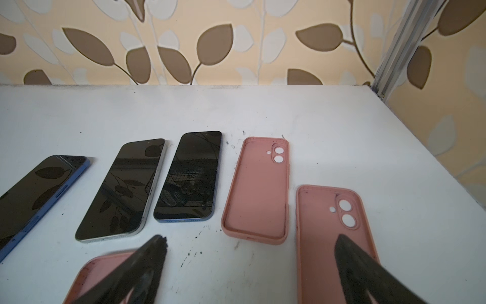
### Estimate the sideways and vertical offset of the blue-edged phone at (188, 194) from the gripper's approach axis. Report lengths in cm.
Left: 7.5 centimeters; down: 5.8 centimeters

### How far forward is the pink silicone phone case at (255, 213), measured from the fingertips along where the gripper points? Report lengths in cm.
8.5 centimeters

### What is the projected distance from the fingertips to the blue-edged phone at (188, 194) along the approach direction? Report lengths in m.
0.106 meters

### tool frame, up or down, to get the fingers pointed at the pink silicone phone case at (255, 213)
Down

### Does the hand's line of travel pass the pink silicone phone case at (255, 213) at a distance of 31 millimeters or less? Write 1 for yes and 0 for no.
0

